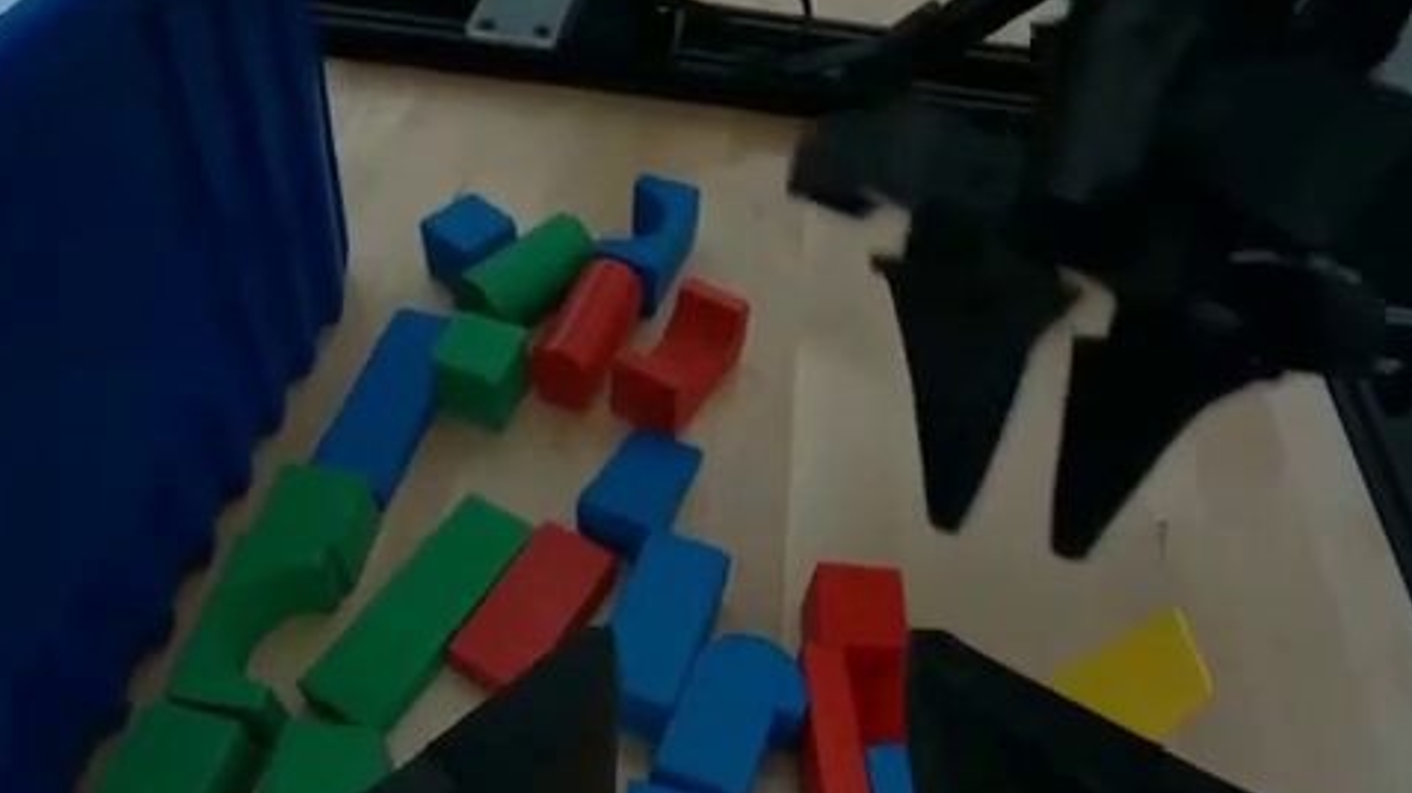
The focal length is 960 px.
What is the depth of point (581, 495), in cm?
34.0
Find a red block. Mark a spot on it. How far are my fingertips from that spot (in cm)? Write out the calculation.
Where the fingertips would meet: pixel (771, 675), depth: about 11.0 cm
Red block: pixel (560, 575), depth: about 33.1 cm
Ahead = object depth - fingertip depth = 33.1 - 11.0 = 22.1 cm
Right of the fingertips: about -5.2 cm
Down from the fingertips: about 0.4 cm
Distance = sqrt(ahead^2 + right^2 + down^2) = sqrt(22.1^2 + (-5.2)^2 + 0.4^2) = 22.7 cm
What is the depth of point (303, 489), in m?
0.326
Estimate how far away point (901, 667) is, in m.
0.313
